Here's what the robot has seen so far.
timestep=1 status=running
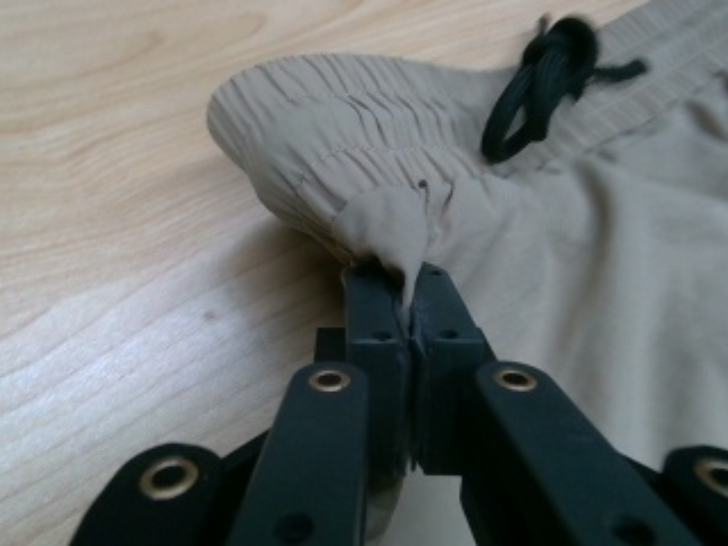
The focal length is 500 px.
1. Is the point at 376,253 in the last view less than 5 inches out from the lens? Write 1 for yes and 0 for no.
1
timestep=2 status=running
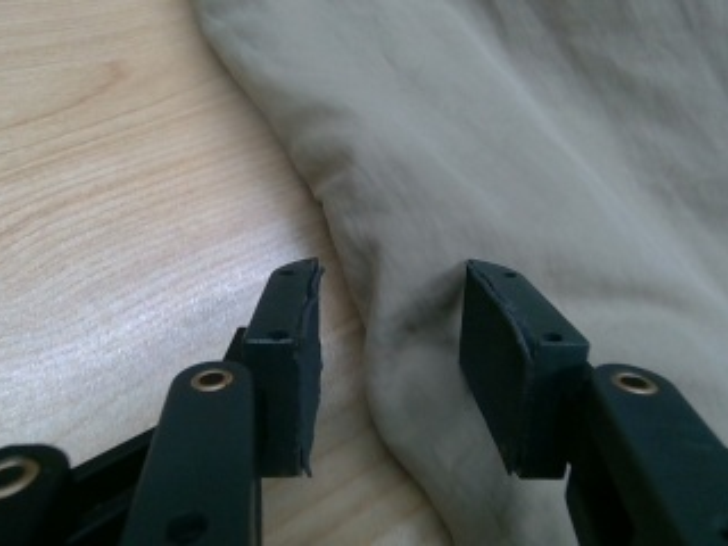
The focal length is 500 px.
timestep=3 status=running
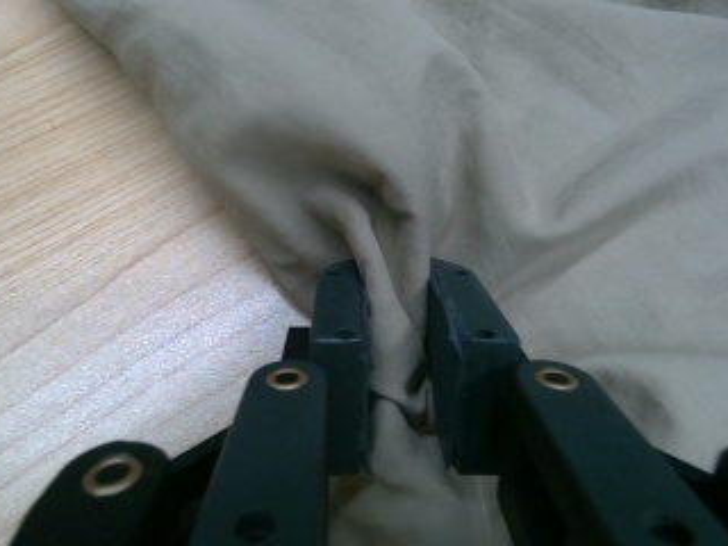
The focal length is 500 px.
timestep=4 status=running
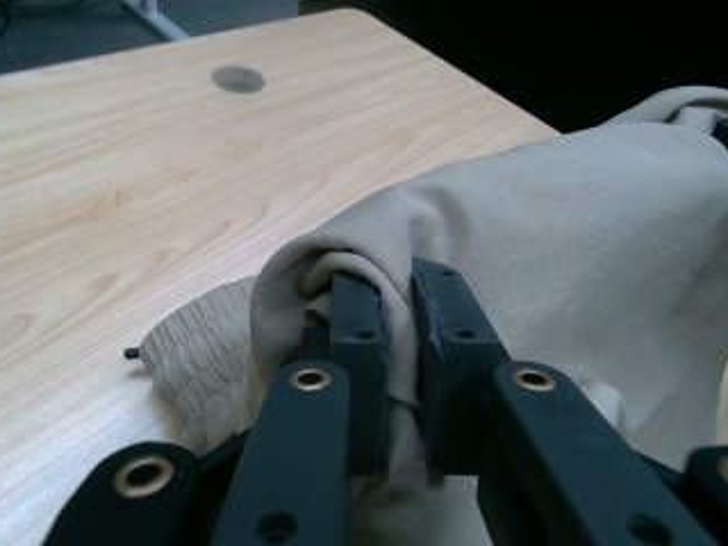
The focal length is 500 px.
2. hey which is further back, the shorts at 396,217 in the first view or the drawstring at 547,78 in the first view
The drawstring
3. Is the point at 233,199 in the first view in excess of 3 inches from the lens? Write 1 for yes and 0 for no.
1
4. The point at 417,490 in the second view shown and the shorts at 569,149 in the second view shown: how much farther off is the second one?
2.4 inches
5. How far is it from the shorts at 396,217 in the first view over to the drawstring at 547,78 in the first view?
4.6 inches
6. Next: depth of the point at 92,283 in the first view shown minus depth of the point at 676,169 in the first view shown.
-2.8 inches
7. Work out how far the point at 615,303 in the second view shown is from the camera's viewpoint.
5.1 inches
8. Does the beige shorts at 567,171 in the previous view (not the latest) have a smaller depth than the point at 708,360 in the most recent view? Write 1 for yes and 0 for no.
1
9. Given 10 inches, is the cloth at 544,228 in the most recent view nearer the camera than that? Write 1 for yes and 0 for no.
1
